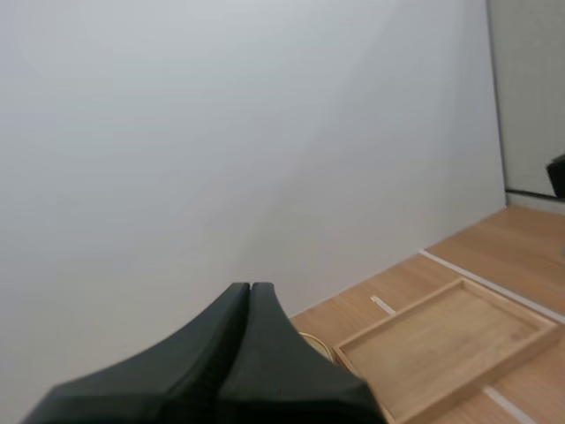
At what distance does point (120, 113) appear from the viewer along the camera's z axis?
0.49 metres

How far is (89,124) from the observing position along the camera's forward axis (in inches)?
18.79

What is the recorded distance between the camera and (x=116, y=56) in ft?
1.54

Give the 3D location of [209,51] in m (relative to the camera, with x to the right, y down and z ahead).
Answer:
(-0.115, -0.231, 0.508)

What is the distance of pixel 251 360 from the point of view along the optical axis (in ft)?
0.21

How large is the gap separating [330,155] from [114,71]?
1.181ft

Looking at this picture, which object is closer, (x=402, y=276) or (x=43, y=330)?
(x=43, y=330)

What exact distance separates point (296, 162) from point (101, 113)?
303 millimetres

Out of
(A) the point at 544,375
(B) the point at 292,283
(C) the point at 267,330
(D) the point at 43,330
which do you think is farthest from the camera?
(B) the point at 292,283

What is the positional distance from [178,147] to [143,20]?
7.03 inches

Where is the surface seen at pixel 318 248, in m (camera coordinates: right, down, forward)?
(0.059, 0.079, 0.655)

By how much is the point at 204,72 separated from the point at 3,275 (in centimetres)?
40.8

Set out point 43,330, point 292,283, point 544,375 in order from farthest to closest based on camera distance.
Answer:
point 292,283 > point 43,330 > point 544,375

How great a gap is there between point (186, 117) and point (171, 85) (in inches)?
1.97

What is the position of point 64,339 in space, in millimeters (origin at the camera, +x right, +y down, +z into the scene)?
(-348, 208, 535)

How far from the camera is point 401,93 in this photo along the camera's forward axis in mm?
636

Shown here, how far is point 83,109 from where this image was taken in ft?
1.55

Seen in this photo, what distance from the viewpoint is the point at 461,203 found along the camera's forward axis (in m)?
0.75

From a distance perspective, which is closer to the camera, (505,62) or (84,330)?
(84,330)

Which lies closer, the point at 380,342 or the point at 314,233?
the point at 380,342

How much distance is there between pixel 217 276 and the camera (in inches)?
23.53

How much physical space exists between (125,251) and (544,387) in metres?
0.59

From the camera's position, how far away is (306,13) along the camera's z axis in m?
0.55
